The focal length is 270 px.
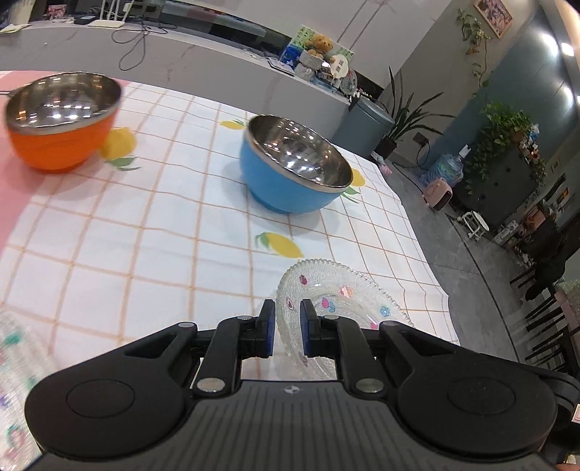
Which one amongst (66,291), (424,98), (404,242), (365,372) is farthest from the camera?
(424,98)

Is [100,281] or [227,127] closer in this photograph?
[100,281]

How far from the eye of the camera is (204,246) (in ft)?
0.744

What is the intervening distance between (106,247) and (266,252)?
14.6 cm

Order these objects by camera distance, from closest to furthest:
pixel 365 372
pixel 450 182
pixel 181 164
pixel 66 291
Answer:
pixel 365 372 → pixel 66 291 → pixel 181 164 → pixel 450 182

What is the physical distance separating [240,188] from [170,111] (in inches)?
7.04

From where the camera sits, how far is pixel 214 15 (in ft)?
3.578

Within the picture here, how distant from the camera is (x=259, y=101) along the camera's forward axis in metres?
1.332

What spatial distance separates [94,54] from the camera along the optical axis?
834mm

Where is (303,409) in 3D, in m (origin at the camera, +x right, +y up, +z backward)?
(0.003, -0.037, -0.052)

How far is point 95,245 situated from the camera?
0.566ft

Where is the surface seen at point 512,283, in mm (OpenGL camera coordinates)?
(2309, -431, -2097)

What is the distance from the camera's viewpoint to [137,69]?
1.004 metres

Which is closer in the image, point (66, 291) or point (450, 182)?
point (66, 291)

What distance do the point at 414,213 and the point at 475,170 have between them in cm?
111.6

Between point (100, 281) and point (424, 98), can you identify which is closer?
point (100, 281)

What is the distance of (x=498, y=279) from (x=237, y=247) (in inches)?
101.32

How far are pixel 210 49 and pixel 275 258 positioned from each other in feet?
4.273

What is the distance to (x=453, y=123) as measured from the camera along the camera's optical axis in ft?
6.124

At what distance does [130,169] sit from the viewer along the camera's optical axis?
0.772 ft

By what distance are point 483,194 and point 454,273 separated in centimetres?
136.6

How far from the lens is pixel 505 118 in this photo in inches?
64.84

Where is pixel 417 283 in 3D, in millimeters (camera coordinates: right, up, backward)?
(183, -60, -357)
